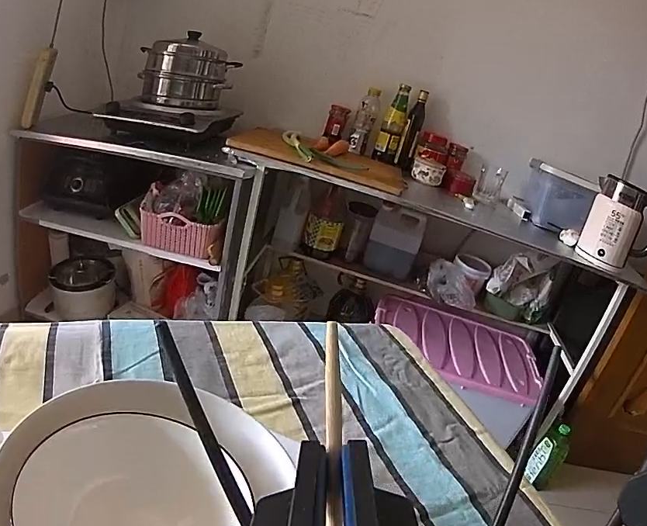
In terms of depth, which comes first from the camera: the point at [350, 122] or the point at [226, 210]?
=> The point at [226, 210]
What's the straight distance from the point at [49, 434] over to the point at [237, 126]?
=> ~1.44 m
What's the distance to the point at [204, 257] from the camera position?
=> ~1.22 m
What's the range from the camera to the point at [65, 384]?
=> ~0.33 m
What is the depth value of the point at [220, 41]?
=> ~1.45 m
